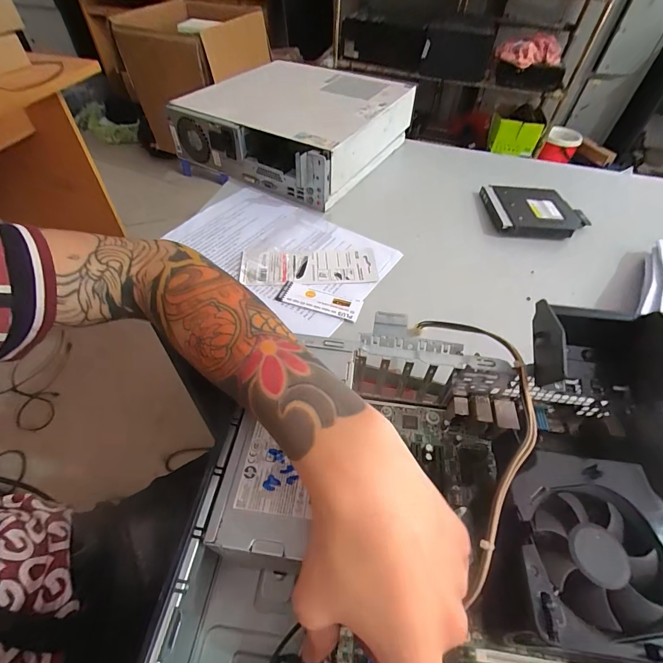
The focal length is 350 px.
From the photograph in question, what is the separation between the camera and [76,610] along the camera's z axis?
339 mm

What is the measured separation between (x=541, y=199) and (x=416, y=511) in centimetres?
61.6

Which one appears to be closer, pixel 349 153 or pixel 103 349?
pixel 349 153

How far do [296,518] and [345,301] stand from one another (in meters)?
0.28

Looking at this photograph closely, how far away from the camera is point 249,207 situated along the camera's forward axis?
581mm

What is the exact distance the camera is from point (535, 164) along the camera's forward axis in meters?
0.73

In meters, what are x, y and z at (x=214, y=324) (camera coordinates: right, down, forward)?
(-0.074, -0.004, 0.222)

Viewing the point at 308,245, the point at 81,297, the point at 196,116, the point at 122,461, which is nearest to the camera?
the point at 81,297

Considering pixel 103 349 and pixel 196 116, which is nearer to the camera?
pixel 196 116

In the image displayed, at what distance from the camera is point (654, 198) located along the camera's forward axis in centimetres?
70.4

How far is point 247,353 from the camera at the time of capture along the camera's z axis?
8.21 inches

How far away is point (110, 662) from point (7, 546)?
0.496 ft

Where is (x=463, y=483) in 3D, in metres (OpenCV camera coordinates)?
(0.116, 0.133, 0.306)

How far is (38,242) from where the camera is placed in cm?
23.5

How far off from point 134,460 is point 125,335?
1.453ft

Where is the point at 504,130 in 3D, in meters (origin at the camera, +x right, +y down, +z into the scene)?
(1.035, -1.202, 2.094)

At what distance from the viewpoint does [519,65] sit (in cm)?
191.8

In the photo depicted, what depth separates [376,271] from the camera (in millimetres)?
478

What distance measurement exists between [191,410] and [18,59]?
4.223ft

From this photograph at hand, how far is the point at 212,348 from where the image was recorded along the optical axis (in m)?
0.22

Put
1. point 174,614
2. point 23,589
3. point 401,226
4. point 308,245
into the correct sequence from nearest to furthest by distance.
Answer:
point 174,614, point 23,589, point 308,245, point 401,226

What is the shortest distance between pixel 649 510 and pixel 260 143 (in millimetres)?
653

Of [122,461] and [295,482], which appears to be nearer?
[295,482]
